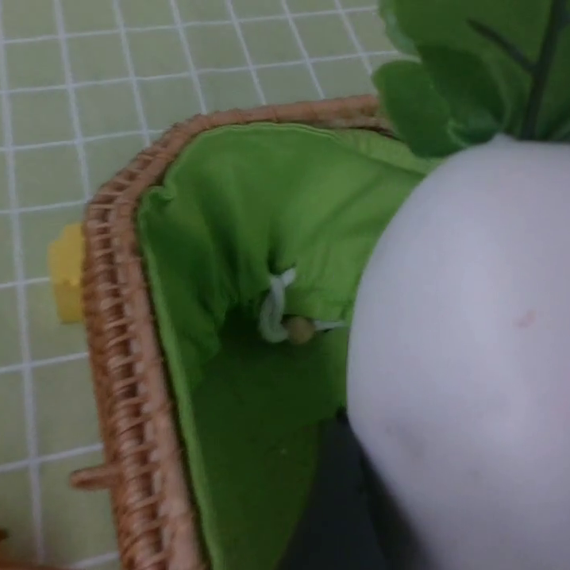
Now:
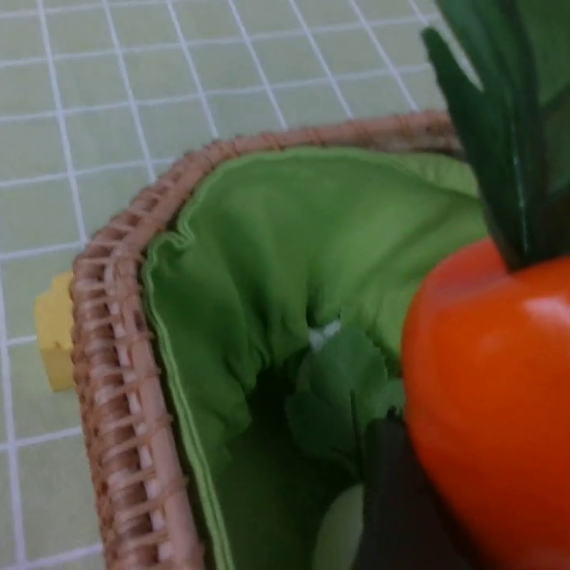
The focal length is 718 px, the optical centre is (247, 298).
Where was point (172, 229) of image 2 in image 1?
[160, 183]
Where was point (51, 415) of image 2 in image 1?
[60, 342]
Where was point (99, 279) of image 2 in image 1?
[104, 220]
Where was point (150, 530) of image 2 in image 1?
[131, 393]
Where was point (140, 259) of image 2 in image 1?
[136, 204]
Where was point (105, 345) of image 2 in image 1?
[107, 268]
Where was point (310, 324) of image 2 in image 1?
[271, 270]
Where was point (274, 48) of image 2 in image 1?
[266, 31]
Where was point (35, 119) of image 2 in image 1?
[50, 91]
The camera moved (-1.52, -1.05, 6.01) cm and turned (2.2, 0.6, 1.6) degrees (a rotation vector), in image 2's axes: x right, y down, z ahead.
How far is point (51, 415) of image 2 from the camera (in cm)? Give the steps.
Match in image 1: (60, 342)
Lens distortion: small
Without the rotation = (60, 342) rotated by (-2.2, -0.6, -1.6) degrees = (53, 375)
Shift in y = 375 - 415 = -40 px
Pixels from centre = 375 - 298 = 77 px
Depth = (focal length * move down - pixels from centre * move ahead) / shift = (718 * (-1.05) - 77 * 6.01) / (-40) = (-753.9 - 462.77) / (-40) = -1216.67 / (-40) = 30.4 cm
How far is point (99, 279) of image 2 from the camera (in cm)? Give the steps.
Match in image 1: (104, 220)
Lens distortion: small
Without the rotation = (104, 220) rotated by (-2.2, -0.6, -1.6) degrees = (95, 252)
Shift in y = 252 - 279 = -27 px
Pixels from centre = 252 - 298 = -46 px
Depth = (focal length * move down - pixels from centre * move ahead) / shift = (718 * (-1.05) - (-46) * 6.01) / (-27) = (-753.9 - (-276.46)) / (-27) = -477.44 / (-27) = 17.7 cm
